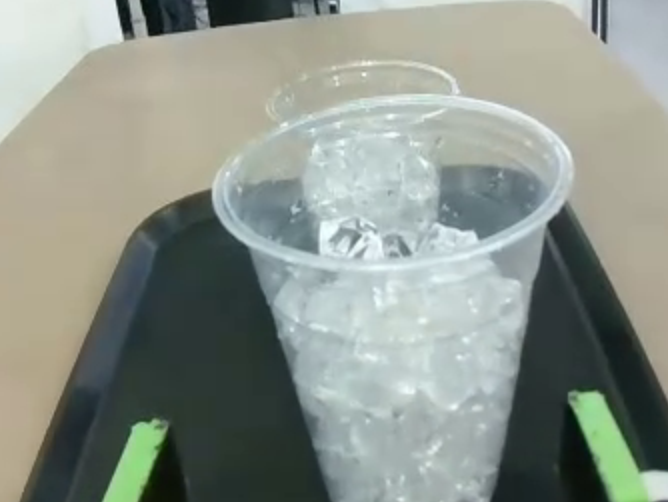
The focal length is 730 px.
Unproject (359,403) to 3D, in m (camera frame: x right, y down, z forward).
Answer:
(0.007, 0.040, 0.191)

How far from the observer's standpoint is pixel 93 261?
43.4 cm

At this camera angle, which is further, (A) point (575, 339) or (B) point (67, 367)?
(B) point (67, 367)

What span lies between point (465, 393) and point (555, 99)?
40.2 cm

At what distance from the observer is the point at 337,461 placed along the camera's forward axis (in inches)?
8.41

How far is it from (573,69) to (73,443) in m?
0.490

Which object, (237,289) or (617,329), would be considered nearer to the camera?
(617,329)

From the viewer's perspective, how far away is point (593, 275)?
1.142 ft

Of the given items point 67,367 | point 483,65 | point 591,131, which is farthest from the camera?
point 483,65

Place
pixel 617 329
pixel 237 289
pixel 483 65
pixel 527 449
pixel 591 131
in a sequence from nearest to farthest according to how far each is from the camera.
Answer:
pixel 527 449
pixel 617 329
pixel 237 289
pixel 591 131
pixel 483 65

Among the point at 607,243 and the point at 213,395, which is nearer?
the point at 213,395

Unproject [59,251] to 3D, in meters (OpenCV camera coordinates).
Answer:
(-0.178, 0.002, 0.450)

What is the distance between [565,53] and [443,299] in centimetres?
52.1

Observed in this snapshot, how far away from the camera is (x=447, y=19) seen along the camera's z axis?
0.756 meters

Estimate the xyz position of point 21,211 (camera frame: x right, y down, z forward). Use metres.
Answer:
(-0.232, -0.027, 0.507)

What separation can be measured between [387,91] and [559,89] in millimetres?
143

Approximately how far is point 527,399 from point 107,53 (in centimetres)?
73.5

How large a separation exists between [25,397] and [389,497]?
0.207m

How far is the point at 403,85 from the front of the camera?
605mm

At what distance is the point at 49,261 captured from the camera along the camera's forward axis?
439 millimetres

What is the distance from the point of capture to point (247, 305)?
0.374 meters

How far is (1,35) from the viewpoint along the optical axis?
5.865 feet

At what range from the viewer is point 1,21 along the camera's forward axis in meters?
1.767
